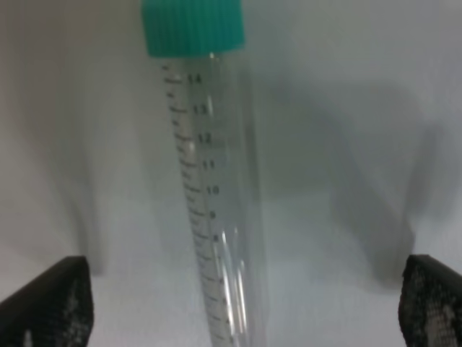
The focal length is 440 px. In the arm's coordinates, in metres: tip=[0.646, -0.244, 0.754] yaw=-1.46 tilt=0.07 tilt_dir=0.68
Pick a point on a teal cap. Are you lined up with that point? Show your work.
Teal cap: pixel (193, 27)
Spot straight below the gripper: (241, 270)
Gap right in the picture ~ -0.012 m
Gap up in the picture ~ 0.067 m
Picture right, in the arm's axes = (cos(yaw), sin(yaw)) = (cos(-1.46), sin(-1.46)) = (0.111, -0.994)
Picture up, in the arm's axes = (-sin(yaw), cos(yaw)) = (0.994, 0.111)
Move = gap right * picture right + gap up * picture up = -0.012 * (0.111, -0.994) + 0.067 * (0.994, 0.111) = (0.065, 0.019) m
New position = tip + move = (0.646, -0.244) + (0.065, 0.019) = (0.711, -0.225) m
Distance to move = sqrt(0.065**2 + 0.019**2) = 0.068 m
Lined up (within 0.02 m)? 0.068 >= 0.02, so no
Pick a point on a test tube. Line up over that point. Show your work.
Test tube: pixel (217, 217)
Spot straight below the gripper: (241, 270)
Gap right in the picture ~ -0.007 m
Gap up in the picture ~ 0.017 m
Picture right, in the arm's axes = (cos(yaw), sin(yaw)) = (cos(-1.46), sin(-1.46)) = (0.111, -0.994)
Picture up, in the arm's axes = (-sin(yaw), cos(yaw)) = (0.994, 0.111)
Move = gap right * picture right + gap up * picture up = -0.007 * (0.111, -0.994) + 0.017 * (0.994, 0.111) = (0.016, 0.009) m
New position = tip + move = (0.646, -0.244) + (0.016, 0.009) = (0.662, -0.235) m
Distance to move = sqrt(0.016**2 + 0.009**2) = 0.018 m
Lined up before moving (within 0.02 m)? 0.018 < 0.02, so yes
